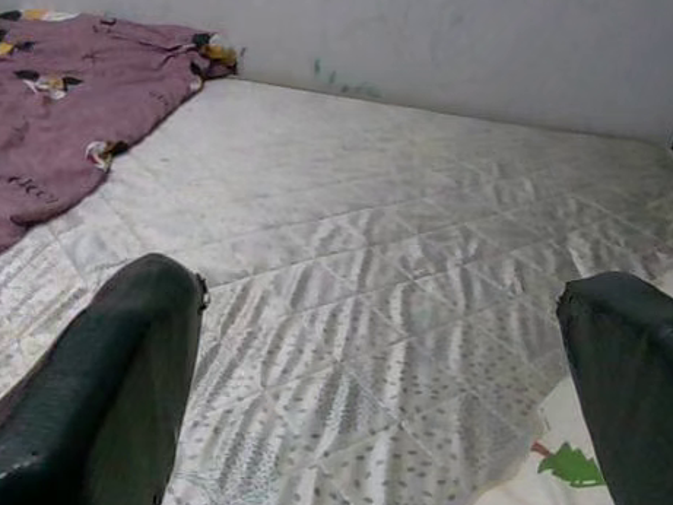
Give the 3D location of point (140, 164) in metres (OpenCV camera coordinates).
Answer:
(-0.333, -0.149, 1.016)

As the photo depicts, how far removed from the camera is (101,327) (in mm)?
71

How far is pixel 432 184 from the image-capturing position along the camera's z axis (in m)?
1.064

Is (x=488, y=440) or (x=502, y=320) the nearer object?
(x=488, y=440)

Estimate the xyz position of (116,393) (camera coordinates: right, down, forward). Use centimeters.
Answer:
(-2.4, 1.5, 6.4)

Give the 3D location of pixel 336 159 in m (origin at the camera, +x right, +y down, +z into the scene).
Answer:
(-0.001, -0.172, 1.115)

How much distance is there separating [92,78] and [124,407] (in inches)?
53.37

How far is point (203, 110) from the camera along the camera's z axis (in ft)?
4.125

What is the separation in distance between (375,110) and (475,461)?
959mm

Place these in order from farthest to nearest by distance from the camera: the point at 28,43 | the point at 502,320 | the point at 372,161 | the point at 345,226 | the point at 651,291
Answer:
1. the point at 28,43
2. the point at 372,161
3. the point at 345,226
4. the point at 502,320
5. the point at 651,291

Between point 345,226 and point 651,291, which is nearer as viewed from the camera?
point 651,291

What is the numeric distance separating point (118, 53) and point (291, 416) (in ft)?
3.581

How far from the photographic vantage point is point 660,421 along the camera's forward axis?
0.242ft

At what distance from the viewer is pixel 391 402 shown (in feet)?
2.016

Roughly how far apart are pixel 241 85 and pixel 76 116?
0.429 meters

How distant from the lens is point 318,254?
0.836 metres

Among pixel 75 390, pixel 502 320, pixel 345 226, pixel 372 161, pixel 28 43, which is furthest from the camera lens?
pixel 28 43

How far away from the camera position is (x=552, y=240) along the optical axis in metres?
0.938

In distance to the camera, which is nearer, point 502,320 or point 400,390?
point 400,390

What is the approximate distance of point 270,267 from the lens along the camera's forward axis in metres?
0.796

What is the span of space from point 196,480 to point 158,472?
47.1cm

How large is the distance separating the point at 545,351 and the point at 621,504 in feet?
2.181

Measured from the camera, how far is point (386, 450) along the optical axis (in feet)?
1.839
